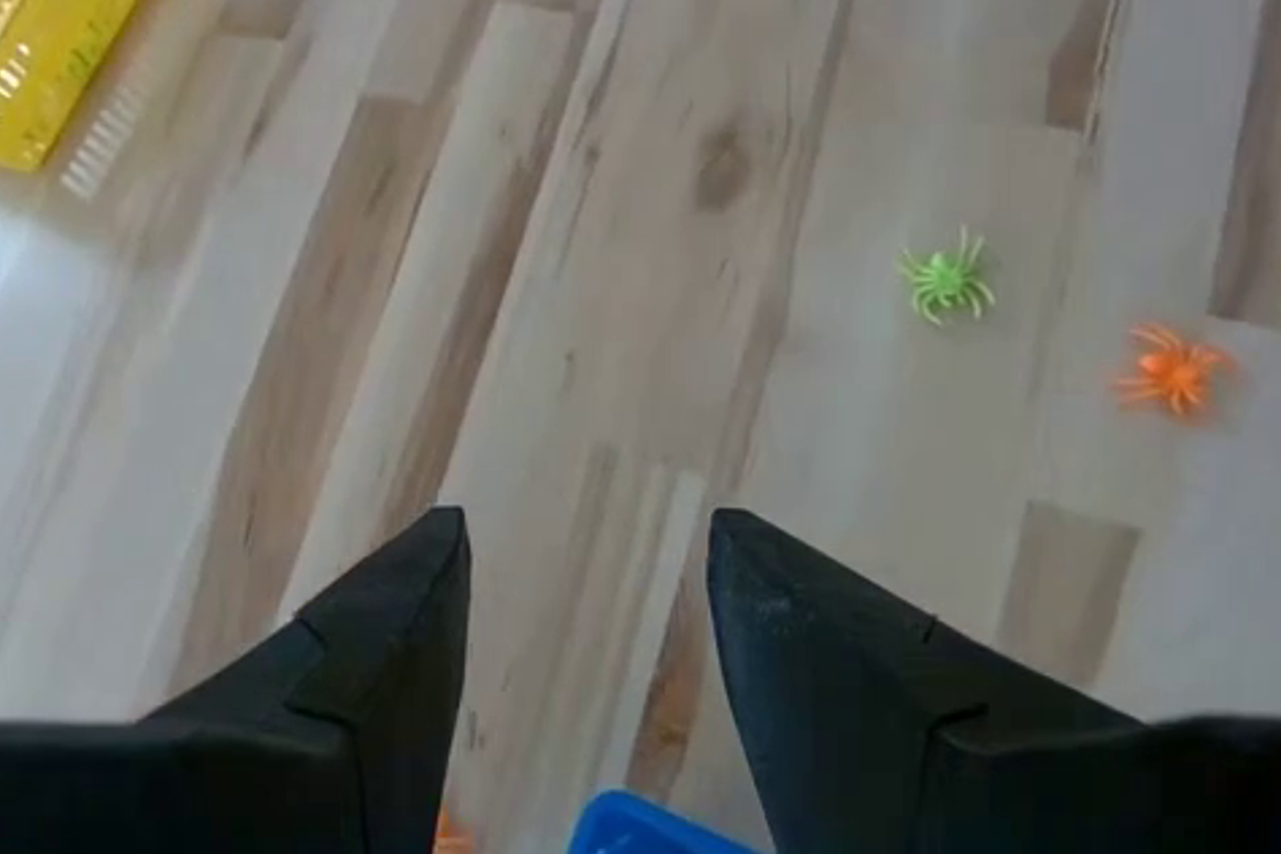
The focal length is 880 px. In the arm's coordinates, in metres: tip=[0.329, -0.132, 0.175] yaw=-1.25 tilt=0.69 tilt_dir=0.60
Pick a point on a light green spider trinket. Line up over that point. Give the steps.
Light green spider trinket: pixel (949, 287)
Where the gripper would land: (679, 630)
Error right in the image ≈ 0.094 m
Error up in the image ≈ 0.107 m
Image right, in the arm's axes = (cos(yaw), sin(yaw)) = (cos(-1.25), sin(-1.25)) = (0.315, -0.949)
Image up, in the arm's axes = (-sin(yaw), cos(yaw)) = (0.949, 0.315)
Move = error right × image right + error up × image up = 0.094 × (0.315, -0.949) + 0.107 × (0.949, 0.315) = (0.131, -0.056) m
New position = tip + move = (0.329, -0.132) + (0.131, -0.056) = (0.460, -0.188) m
Length of the move = √(0.131² + (-0.056)²) = 0.142 m
Lined up already (within 0.02 m)? 0.142 ≥ 0.02, so no
